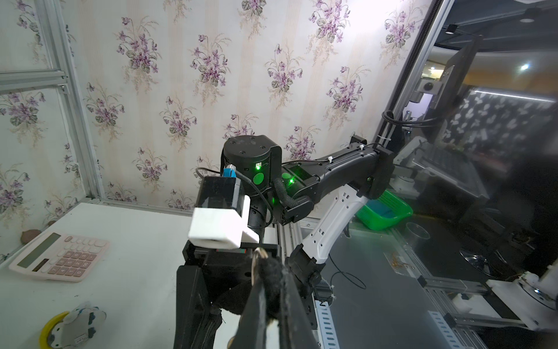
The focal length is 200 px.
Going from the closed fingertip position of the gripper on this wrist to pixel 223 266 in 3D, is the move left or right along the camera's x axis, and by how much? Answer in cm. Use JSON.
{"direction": "left", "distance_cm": 5.1}

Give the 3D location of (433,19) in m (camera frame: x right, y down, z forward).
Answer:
(0.451, -0.407, 0.556)

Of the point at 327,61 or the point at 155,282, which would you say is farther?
the point at 327,61

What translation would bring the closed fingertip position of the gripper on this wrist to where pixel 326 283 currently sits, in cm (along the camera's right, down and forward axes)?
(16.0, 27.9, 52.2)

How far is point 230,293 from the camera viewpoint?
0.680 feet

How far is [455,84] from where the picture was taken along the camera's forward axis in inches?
19.32

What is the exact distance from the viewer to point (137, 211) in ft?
2.314

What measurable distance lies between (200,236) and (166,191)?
2.555ft

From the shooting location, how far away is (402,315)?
58.6 cm

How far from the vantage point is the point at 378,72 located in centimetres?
64.0

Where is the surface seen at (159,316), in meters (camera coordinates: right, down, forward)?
(-0.271, 0.316, 0.455)

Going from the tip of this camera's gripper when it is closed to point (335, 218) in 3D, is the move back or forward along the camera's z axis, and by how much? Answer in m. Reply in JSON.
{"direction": "forward", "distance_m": 0.382}

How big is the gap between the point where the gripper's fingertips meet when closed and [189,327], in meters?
0.119

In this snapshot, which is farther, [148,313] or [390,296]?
[390,296]

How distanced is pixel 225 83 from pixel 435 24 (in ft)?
2.113

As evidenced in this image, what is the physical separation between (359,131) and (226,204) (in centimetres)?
69.7

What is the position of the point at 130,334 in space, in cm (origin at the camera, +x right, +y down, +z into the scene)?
(-30.9, 32.5, 41.7)

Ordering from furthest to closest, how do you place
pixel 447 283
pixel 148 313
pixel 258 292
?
pixel 447 283, pixel 148 313, pixel 258 292

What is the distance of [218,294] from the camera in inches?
8.35

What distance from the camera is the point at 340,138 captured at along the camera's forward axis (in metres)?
0.736

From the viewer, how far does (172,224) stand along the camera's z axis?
0.689m

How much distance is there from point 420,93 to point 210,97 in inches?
27.47

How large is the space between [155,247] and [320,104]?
0.691 m

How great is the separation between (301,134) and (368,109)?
0.247 metres

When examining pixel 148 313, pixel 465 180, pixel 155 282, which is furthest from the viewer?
pixel 465 180

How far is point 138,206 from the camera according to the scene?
29.59 inches

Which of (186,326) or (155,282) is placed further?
(155,282)
